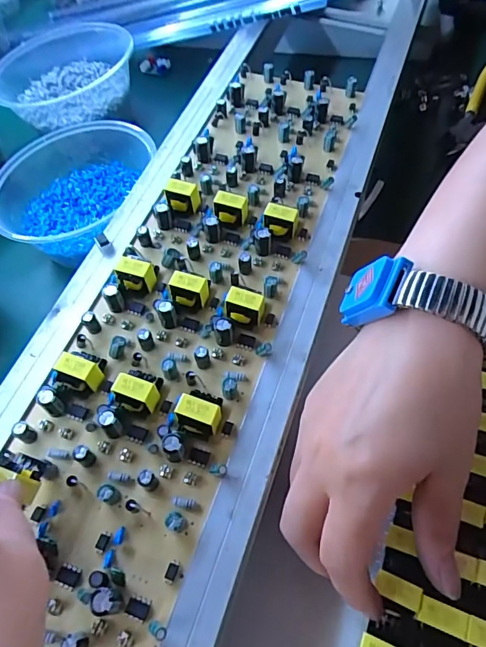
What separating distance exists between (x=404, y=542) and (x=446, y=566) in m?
0.023

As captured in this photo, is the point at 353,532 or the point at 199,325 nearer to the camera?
the point at 353,532

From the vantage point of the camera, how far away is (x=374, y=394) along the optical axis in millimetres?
194

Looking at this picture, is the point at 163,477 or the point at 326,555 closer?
the point at 326,555

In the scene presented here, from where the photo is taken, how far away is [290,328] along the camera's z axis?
10.48 inches

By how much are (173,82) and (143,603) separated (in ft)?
1.896

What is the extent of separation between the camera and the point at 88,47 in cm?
50.8

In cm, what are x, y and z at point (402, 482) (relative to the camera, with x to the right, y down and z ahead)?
(6.3, 6.3, 18.4)

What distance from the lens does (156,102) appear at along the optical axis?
576mm

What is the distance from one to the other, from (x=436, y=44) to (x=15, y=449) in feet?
1.774

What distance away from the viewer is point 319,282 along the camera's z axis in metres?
0.281

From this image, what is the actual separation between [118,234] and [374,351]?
188 millimetres

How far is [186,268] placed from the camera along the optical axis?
0.286 m

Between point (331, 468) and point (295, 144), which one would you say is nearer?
point (331, 468)

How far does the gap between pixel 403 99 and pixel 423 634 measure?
1.426 ft

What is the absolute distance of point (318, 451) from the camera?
205 millimetres

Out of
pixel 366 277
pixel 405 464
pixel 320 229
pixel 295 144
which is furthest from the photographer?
pixel 295 144

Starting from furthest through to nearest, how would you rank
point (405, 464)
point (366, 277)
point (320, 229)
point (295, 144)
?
point (295, 144)
point (320, 229)
point (366, 277)
point (405, 464)

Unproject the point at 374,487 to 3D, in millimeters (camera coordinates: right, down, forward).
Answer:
(52, 64, 184)

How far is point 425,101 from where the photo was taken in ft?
1.462

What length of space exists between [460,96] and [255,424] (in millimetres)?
385

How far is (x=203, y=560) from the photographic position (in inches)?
8.20

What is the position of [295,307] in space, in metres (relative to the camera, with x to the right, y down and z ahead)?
(0.031, -0.009, 0.274)
